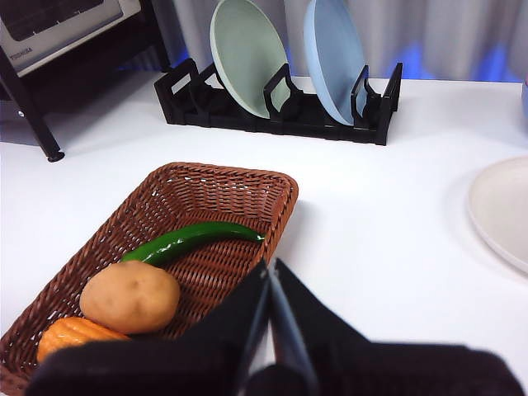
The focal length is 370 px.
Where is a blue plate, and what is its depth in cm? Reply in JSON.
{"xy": [332, 44], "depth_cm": 58.9}
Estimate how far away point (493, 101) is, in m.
0.627
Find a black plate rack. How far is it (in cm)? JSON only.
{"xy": [200, 105], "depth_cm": 68.8}
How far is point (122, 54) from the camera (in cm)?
77.3
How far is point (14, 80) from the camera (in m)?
0.569
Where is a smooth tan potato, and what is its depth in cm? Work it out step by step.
Position in the image: (133, 297)
Opposite edges: (89, 281), (174, 313)
Size in the image = √((174 - 89)² + (313 - 281)²) = 91 px
Real size ≈ 8.2 cm
Distance = focal length · real size / size in the image = 370 · 8.2 / 91 = 33.3 cm
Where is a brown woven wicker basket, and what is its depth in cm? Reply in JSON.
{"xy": [182, 194], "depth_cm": 48.4}
